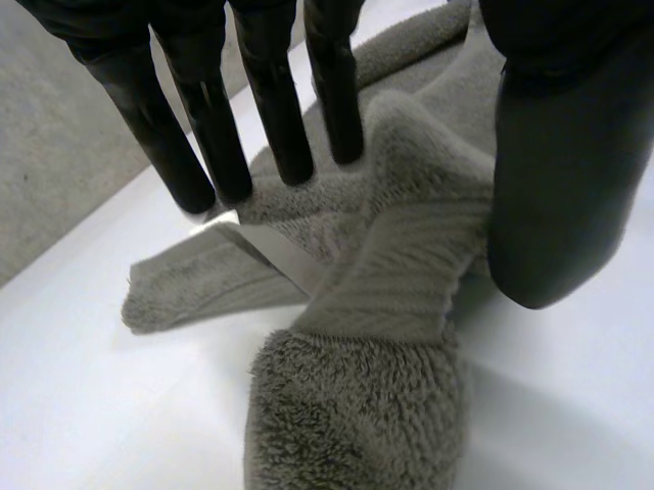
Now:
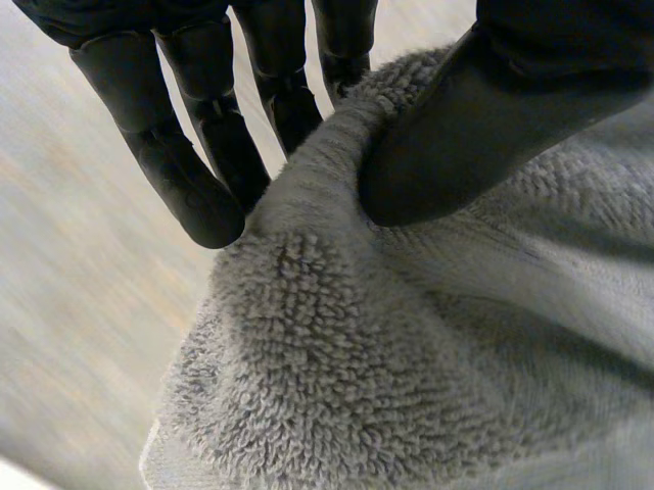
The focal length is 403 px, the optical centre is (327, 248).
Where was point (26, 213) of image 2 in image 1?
out of view
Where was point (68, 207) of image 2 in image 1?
out of view
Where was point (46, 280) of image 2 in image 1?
out of view
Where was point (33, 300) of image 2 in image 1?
out of view
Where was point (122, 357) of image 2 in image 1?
out of view
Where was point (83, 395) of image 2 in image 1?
out of view
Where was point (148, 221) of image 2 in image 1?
out of view
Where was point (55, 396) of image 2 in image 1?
out of view
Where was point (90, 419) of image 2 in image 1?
out of view
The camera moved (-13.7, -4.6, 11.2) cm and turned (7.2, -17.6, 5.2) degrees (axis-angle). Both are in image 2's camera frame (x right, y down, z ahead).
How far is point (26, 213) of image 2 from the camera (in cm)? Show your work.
In image 1: out of view, so can't triangulate
Depth by eye ≈ 49.5 cm
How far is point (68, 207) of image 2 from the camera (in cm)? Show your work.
In image 1: out of view, so can't triangulate
Depth by eye ≈ 51.2 cm
